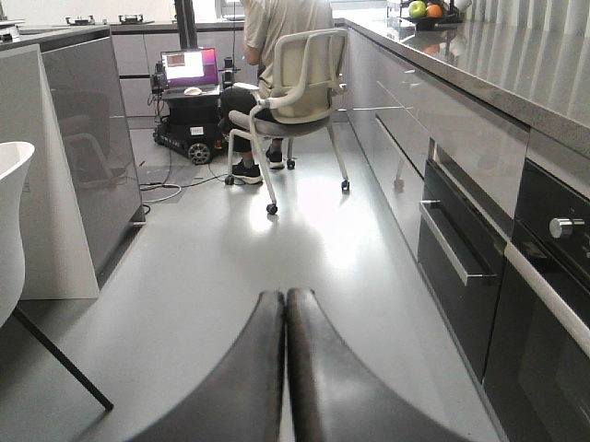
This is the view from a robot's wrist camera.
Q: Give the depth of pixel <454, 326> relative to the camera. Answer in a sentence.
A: The range from the camera to pixel <454, 326> is 1.341 m.
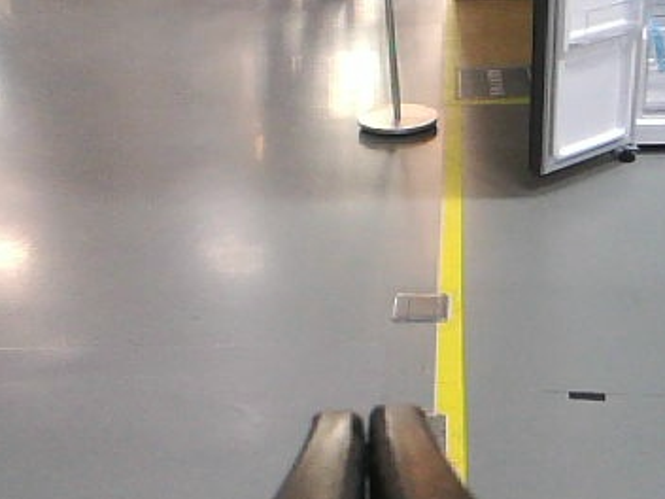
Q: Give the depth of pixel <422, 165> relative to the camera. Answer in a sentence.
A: The range from the camera to pixel <422, 165> is 2.773 m.
